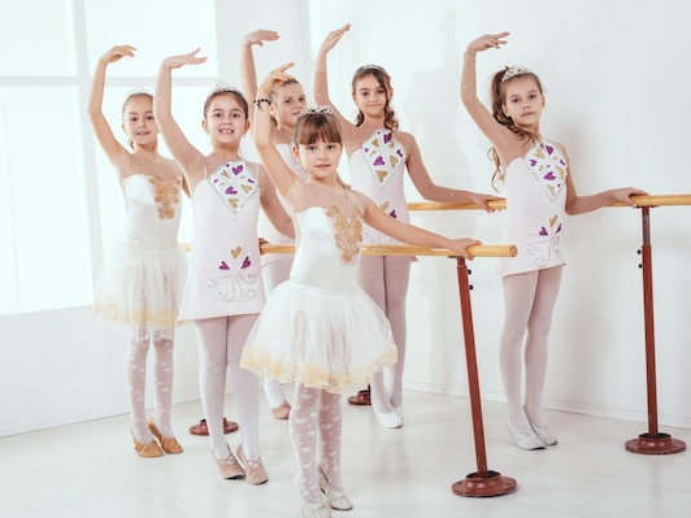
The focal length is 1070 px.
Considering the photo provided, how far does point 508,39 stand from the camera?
14.8 ft

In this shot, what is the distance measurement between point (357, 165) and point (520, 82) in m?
0.81

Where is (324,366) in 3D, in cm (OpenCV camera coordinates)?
(-6, 31, 306)

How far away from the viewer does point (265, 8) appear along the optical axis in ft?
17.7

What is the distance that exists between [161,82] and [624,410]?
2.17 metres

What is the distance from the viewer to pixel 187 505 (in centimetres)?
337

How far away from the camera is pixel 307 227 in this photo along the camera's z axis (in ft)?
10.5

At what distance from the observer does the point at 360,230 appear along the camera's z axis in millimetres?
3262

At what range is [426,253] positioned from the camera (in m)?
3.29

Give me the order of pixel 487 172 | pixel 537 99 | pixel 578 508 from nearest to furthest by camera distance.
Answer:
pixel 578 508
pixel 537 99
pixel 487 172

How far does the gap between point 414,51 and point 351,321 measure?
7.13 feet

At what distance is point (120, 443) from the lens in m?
4.33

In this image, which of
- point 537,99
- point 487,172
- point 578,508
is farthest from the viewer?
point 487,172

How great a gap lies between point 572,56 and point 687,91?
54cm

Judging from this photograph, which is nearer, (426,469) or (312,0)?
(426,469)

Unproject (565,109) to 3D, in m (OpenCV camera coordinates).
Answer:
(0.89, -0.60, 4.31)

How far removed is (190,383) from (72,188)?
1.86 metres

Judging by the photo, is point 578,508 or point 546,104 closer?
point 578,508

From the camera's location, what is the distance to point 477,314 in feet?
15.8

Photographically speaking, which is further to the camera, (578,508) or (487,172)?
(487,172)

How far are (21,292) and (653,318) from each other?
390cm

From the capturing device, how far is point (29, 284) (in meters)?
6.34

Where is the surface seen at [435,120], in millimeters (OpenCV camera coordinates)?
(413, -636, 4889)
